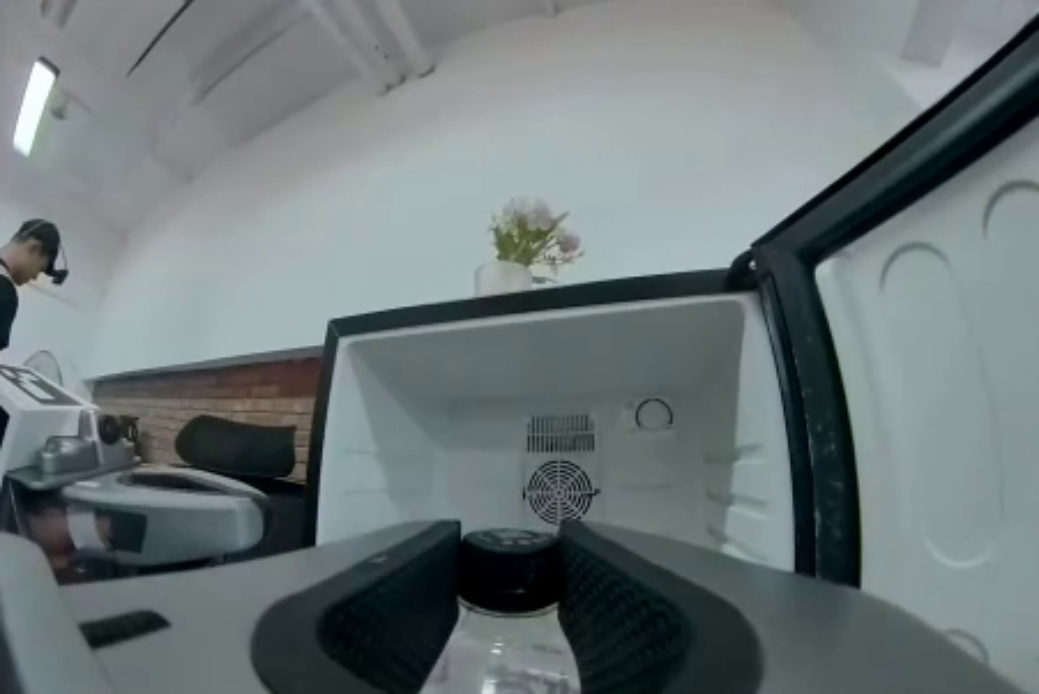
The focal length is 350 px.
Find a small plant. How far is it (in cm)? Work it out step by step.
Position in the image: (531, 238)
Endpoints: (491, 232), (572, 232)
Apparent size = 572 - 491 = 81 px
Physical size ≈ 13.3 cm
Distance from the camera = focal length · physical size / apparent size = 350 · 13.3 / 81 = 57.5 cm
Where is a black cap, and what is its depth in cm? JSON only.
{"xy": [510, 570], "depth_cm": 9.4}
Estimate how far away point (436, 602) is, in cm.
8.4
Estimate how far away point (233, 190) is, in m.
1.713
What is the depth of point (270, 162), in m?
1.650
